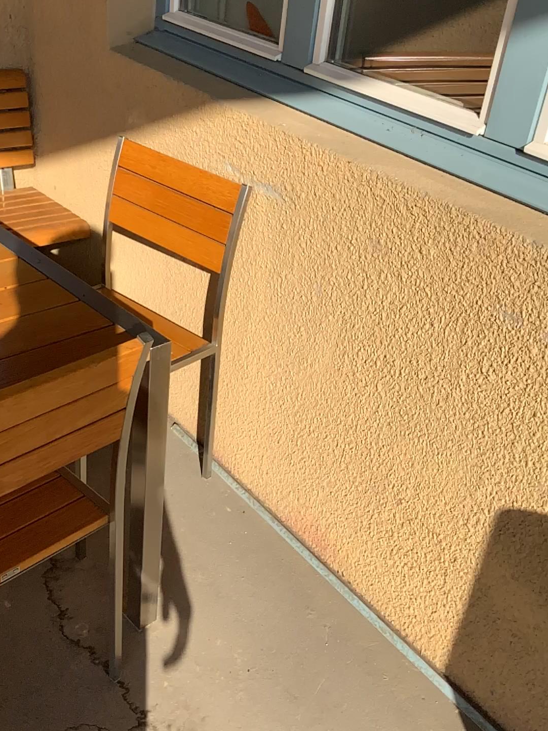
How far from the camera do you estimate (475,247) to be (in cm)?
145

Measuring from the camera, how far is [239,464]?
2268 mm

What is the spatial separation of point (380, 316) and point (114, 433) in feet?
2.04

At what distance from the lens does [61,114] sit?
258 cm

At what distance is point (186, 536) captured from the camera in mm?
2099

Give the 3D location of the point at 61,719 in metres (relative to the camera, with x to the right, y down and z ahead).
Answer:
(-0.42, 0.71, 1.59)

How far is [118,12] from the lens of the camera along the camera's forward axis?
7.46 feet

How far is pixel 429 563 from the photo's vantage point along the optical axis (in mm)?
1755

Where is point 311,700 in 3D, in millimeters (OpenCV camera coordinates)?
(80, 707, 1709)

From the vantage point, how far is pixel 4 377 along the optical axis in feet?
4.21

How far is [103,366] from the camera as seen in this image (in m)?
1.22

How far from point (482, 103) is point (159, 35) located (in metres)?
1.06

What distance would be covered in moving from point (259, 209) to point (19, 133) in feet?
4.03

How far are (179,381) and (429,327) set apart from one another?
105 centimetres

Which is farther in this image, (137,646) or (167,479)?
(167,479)

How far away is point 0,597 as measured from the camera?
1.84 metres

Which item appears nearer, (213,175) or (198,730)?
(198,730)

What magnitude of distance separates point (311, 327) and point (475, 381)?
1.50ft

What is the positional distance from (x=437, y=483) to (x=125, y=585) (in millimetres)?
700

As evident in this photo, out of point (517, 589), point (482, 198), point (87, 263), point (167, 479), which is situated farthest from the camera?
point (87, 263)

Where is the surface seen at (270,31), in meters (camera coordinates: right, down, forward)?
(-0.01, -1.09, 2.66)

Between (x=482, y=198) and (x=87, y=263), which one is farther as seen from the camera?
(x=87, y=263)

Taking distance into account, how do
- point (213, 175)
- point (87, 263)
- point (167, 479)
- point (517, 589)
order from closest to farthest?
point (517, 589), point (213, 175), point (167, 479), point (87, 263)
